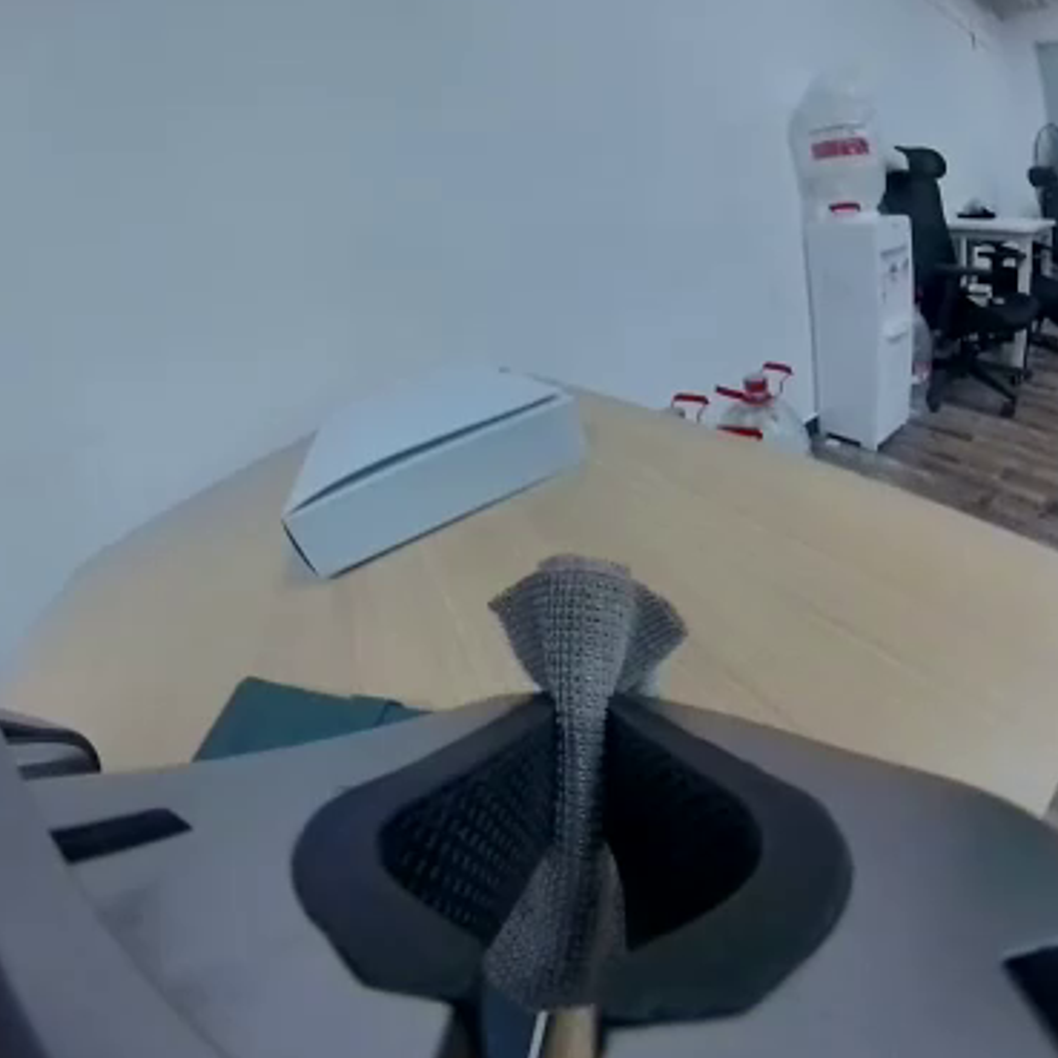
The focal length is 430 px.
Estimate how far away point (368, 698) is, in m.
0.18
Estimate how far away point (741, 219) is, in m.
1.20
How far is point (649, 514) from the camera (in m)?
0.29
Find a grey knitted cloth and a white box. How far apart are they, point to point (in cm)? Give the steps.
Grey knitted cloth: at (589, 635), depth: about 10.7 cm
White box: at (417, 454), depth: about 31.2 cm
Gap in the image plane: about 13.8 cm
Depth gap = 31.2 - 10.7 = 20.5 cm
Distance = sqrt(gap in the image plane^2 + depth gap^2) = sqrt(13.8^2 + 20.5^2) = 24.7 cm
